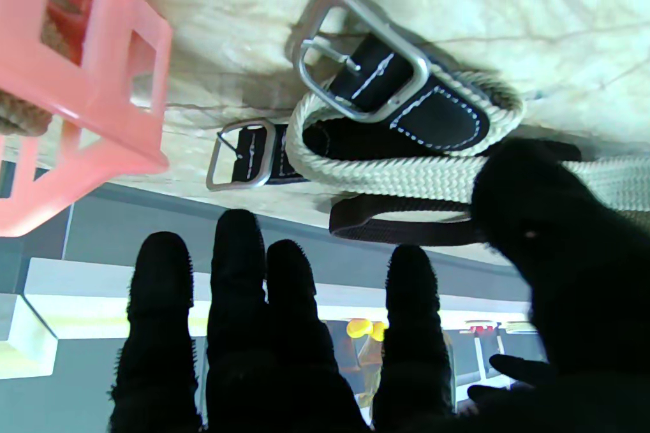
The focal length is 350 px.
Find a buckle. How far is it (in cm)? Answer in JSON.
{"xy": [311, 42], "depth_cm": 12.8}
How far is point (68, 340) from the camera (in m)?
0.309
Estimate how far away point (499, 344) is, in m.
0.844
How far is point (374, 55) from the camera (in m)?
0.124
